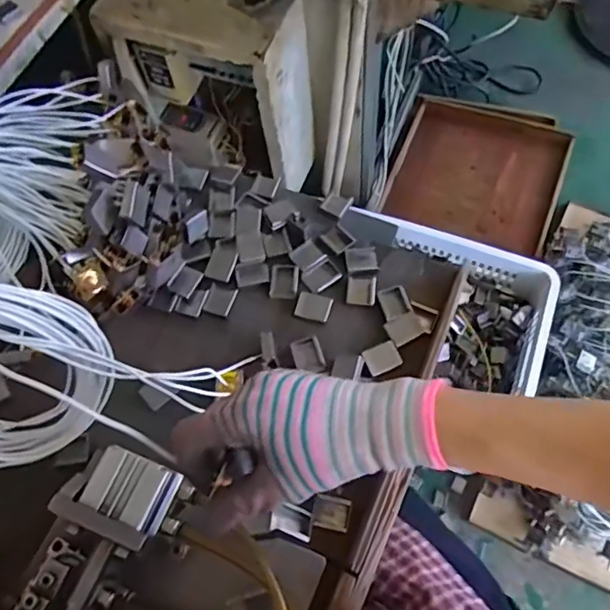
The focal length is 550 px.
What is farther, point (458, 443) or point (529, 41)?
point (529, 41)

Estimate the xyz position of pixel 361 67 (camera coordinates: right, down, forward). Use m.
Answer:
(0.100, -0.417, 0.972)

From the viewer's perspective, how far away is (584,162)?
161.1 centimetres

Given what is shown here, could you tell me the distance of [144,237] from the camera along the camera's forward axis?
512 mm

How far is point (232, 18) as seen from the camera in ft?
2.820

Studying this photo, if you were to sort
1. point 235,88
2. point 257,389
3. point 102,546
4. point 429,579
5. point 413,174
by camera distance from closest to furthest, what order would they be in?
point 257,389 < point 102,546 < point 429,579 < point 235,88 < point 413,174

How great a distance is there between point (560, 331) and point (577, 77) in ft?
3.368

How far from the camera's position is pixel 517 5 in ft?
2.539

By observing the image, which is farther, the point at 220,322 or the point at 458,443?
the point at 220,322

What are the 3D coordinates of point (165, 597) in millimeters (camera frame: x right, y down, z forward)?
(-113, 237, 449)

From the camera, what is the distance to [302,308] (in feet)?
1.759

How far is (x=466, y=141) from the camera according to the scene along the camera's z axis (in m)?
1.483

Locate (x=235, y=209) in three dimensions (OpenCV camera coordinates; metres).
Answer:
(-0.075, -0.103, 0.595)

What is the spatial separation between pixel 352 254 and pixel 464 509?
80.0cm

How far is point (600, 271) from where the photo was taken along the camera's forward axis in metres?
1.053

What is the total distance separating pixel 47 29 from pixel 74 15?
5.4cm

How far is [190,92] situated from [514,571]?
113.4 centimetres

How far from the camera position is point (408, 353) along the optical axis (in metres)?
0.517

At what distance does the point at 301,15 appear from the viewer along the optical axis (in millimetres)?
918

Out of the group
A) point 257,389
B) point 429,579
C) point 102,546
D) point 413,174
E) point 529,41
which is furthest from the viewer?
point 529,41

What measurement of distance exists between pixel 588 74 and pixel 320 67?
1122 millimetres

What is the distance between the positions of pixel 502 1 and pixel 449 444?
72.4 centimetres
